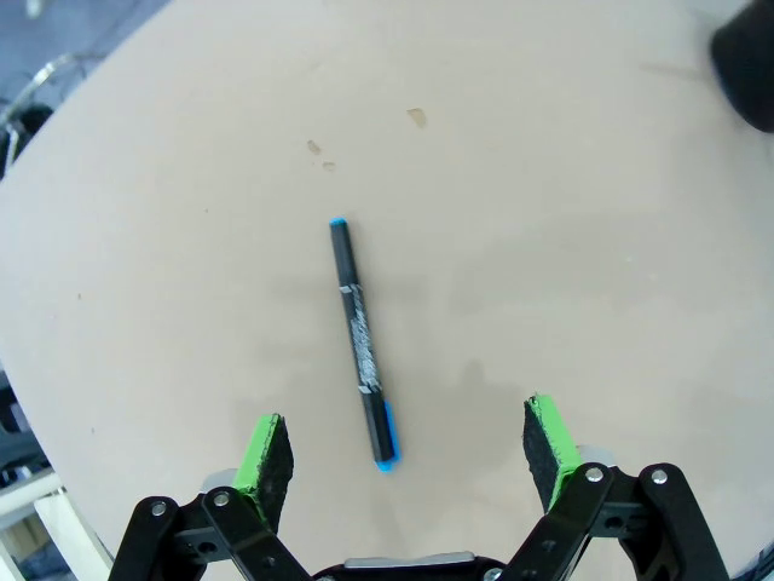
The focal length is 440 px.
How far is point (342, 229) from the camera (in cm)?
21.7
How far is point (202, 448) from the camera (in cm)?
24.2
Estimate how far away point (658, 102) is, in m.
0.202
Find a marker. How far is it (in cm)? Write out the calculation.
Location: (380, 423)
Opposite edges: (334, 220), (390, 470)
Apparent size = √((390 - 334)² + (470 - 220)²) = 256 px
Physical size ≈ 13.4 cm
Depth = focal length · physical size / apparent size = 440 · 13.4 / 256 = 23.0 cm
